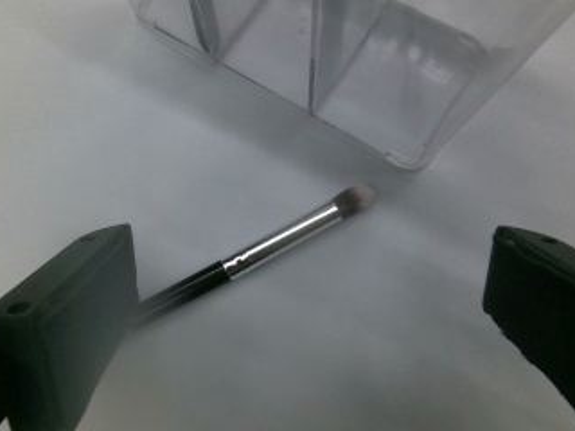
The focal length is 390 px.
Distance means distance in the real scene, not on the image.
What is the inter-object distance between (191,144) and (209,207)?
24 mm

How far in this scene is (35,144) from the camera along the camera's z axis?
141 mm

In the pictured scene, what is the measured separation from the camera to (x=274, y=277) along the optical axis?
0.419 feet

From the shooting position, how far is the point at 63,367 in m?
0.062

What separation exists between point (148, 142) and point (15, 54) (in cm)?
6.9

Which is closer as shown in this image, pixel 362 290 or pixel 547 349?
pixel 547 349

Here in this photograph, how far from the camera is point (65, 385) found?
0.207 ft

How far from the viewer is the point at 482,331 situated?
0.122 metres

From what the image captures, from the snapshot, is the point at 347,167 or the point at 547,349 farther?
the point at 347,167

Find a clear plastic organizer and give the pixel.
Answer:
[360,61]

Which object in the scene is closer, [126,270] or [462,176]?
[126,270]

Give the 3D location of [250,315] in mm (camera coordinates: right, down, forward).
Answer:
(-12, 32, 125)

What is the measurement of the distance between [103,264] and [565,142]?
14.5 cm

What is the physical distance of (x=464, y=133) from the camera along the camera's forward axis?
5.31 inches

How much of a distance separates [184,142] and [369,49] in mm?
75

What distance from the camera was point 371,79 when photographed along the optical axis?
0.139m

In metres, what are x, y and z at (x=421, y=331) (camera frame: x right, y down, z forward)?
(0.041, 0.036, 0.122)

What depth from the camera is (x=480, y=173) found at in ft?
0.432
